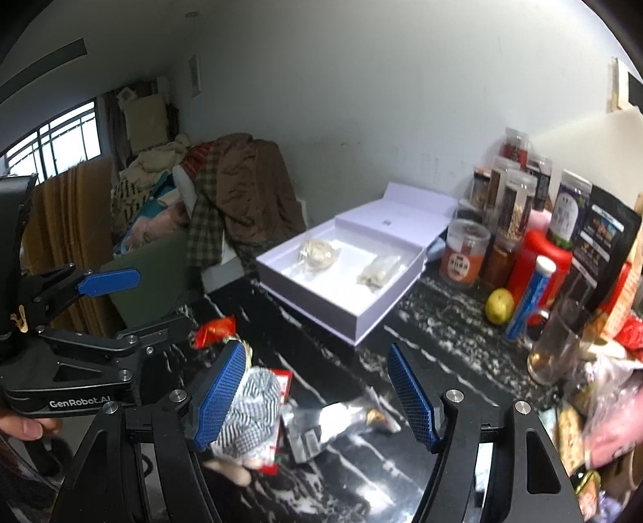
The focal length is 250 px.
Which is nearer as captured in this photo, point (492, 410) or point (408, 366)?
point (492, 410)

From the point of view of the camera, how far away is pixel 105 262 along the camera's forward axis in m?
0.93

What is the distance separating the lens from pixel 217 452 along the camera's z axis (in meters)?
0.16

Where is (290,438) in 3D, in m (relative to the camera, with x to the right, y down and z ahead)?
(-0.029, 0.167, 0.197)

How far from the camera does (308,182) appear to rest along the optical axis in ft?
3.41

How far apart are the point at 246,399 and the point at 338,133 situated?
33.06 inches

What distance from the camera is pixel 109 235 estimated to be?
102.5cm

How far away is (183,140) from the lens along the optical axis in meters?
2.08

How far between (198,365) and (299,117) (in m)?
0.95

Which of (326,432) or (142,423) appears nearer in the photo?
(142,423)

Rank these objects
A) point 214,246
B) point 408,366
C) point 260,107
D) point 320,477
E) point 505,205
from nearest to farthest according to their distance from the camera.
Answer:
1. point 408,366
2. point 320,477
3. point 505,205
4. point 214,246
5. point 260,107

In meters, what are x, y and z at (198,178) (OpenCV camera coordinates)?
(-0.437, -0.303, 0.797)

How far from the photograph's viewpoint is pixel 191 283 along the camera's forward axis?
3.629 ft

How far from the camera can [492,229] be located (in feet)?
1.35

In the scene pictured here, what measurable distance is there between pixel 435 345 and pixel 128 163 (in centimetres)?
278.4

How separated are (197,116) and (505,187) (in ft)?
7.36

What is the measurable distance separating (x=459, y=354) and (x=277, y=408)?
26.3 cm

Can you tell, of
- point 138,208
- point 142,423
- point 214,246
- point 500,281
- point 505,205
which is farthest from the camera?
point 138,208

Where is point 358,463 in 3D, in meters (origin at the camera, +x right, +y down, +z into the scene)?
(0.041, 0.212, 0.204)

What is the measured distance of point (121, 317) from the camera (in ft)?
3.34

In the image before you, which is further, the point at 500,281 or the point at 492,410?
the point at 500,281

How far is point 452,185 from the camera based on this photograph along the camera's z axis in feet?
1.93

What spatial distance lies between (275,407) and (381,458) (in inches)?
5.12
